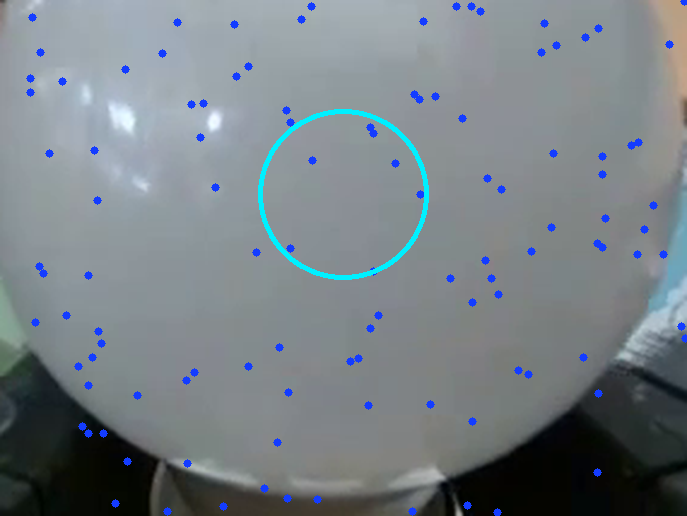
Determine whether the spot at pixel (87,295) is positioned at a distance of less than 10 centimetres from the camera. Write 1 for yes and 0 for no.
1
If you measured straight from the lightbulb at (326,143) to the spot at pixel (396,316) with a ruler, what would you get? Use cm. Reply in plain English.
1.3 centimetres or so.
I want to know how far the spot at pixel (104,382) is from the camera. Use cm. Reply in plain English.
Its depth is about 6.3 centimetres.
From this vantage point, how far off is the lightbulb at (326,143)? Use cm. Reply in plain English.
Looks like 5.6 centimetres.
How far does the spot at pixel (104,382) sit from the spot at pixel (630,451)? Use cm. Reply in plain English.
Somewhere around 4.2 centimetres.
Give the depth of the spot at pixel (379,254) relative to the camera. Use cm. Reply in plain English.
Close to 5.7 centimetres.
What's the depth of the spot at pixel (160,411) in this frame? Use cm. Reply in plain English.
The spot at pixel (160,411) sits about 6.2 centimetres away.
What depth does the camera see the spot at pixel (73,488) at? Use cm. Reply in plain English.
6.5 centimetres, roughly.
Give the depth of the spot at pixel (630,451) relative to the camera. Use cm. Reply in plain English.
The spot at pixel (630,451) sits about 6.8 centimetres away.
